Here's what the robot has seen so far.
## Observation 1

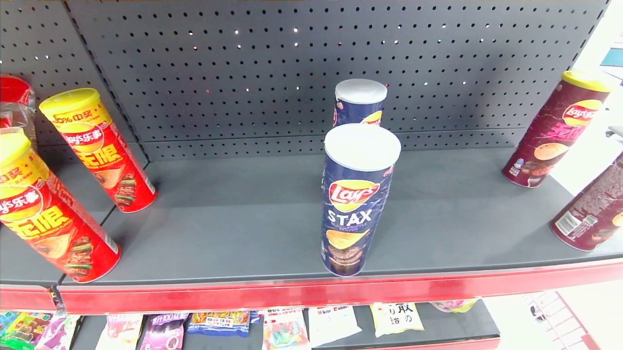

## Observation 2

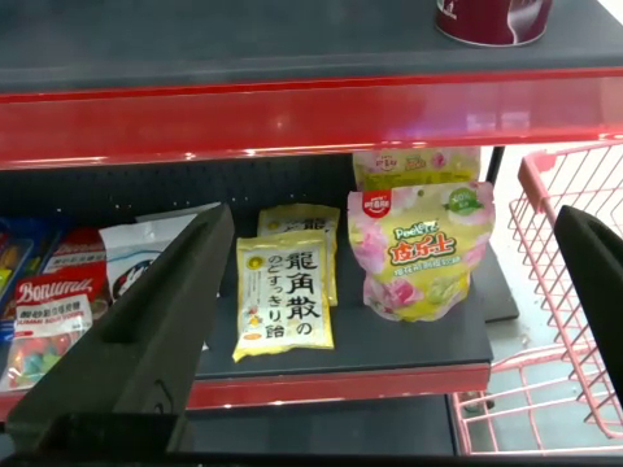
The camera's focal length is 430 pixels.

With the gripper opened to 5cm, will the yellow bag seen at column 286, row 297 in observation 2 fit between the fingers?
nope

